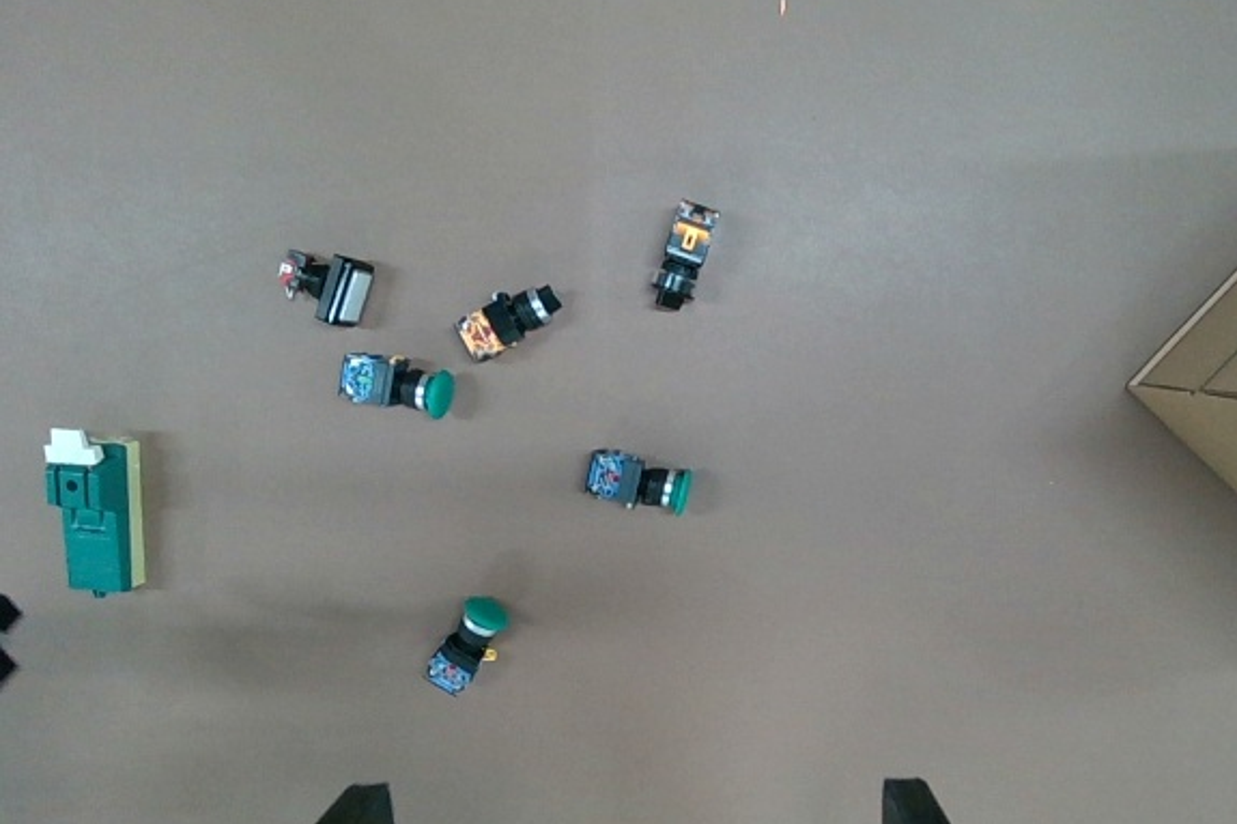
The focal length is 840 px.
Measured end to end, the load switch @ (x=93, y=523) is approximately 5 in.
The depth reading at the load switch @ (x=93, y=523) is 25 in.
